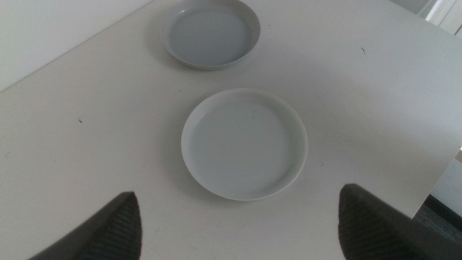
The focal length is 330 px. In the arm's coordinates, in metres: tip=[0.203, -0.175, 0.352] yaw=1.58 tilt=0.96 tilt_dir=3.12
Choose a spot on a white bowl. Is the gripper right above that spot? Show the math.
White bowl: pixel (244, 143)
Spot straight below the gripper: below the picture
Offset right in the picture ≈ 0.029 m
Offset up in the picture ≈ 0.226 m
Picture right, in the arm's axes = (cos(yaw), sin(yaw)) = (cos(1.58), sin(1.58)) = (-0.009, 1.000)
Picture up, in the arm's axes = (-sin(yaw), cos(yaw)) = (-1.000, -0.009)
Move = offset right · picture right + offset up · picture up = 0.029 · (-0.009, 1.000) + 0.226 · (-1.000, -0.009) = (-0.226, 0.027) m
Goal = tip + move = (0.203, -0.175) + (-0.226, 0.027) = (-0.023, -0.148) m
Length of the move = √((-0.226)² + 0.027²) = 0.228 m
Lined up (within 0.02 m)? 0.228 ≥ 0.02, so no
